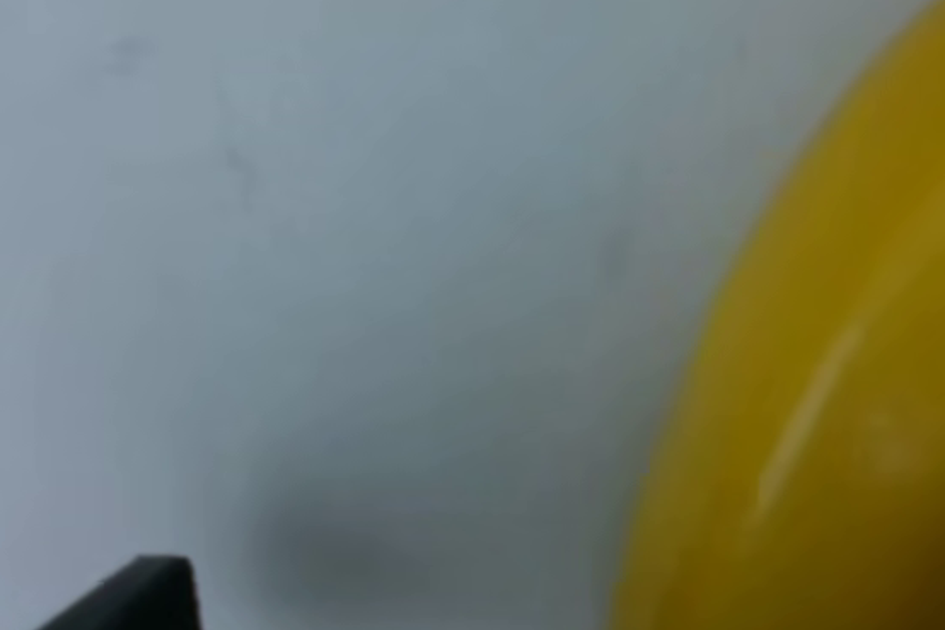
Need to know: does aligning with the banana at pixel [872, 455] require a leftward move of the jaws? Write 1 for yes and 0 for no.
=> 0
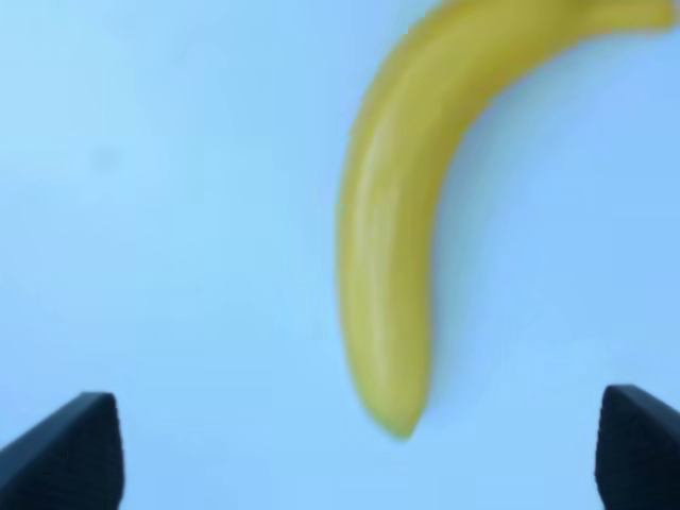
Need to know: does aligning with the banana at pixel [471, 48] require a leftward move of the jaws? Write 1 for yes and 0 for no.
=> 0
